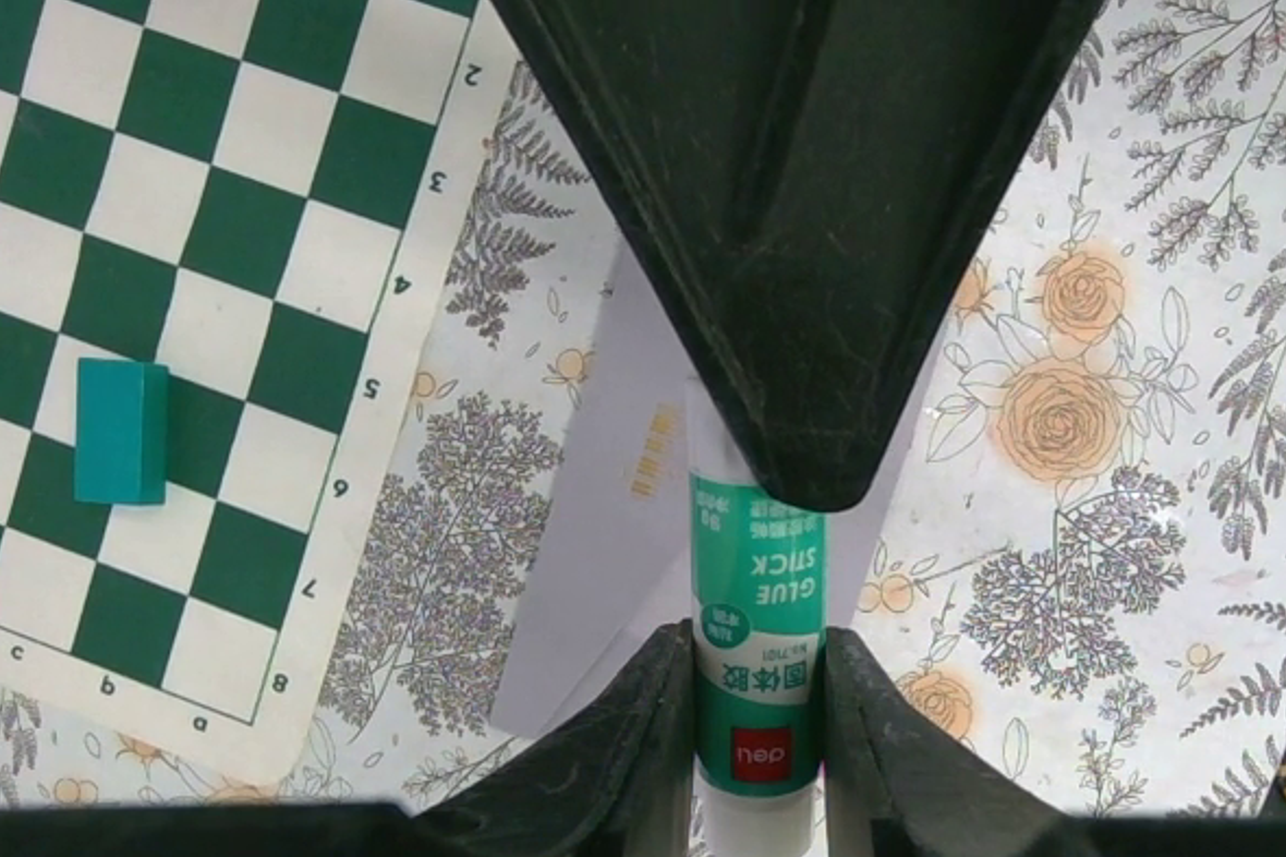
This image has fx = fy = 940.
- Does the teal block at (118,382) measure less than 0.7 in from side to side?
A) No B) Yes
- A
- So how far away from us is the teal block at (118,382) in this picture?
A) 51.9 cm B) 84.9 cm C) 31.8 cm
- C
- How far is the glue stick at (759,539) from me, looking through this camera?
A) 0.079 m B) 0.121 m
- B
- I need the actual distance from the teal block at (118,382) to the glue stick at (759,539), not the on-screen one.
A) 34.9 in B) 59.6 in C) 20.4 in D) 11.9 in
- D
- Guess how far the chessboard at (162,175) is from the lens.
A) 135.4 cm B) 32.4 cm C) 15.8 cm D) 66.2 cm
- B
